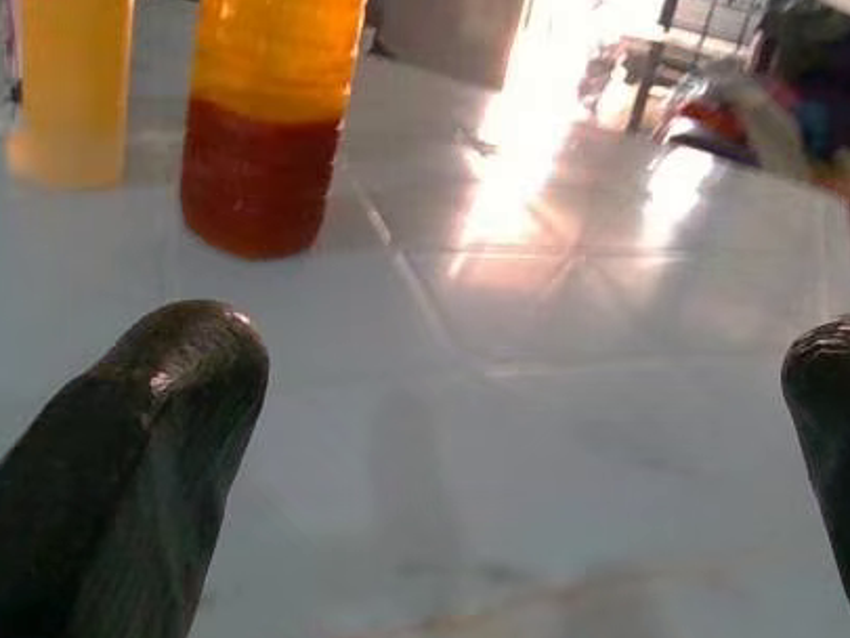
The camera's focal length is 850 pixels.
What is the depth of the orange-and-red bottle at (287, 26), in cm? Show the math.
Actual size ≈ 6.4 cm
Edges: (197, 7), (359, 42)
Apparent size = √((359 - 197)² + (42 - 7)²) = 166 px
Depth = focal length · actual size / apparent size = 850 · 6.4 / 166 = 32.8 cm
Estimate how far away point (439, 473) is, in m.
0.25
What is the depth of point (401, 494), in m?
0.24
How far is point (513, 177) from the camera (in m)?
0.57
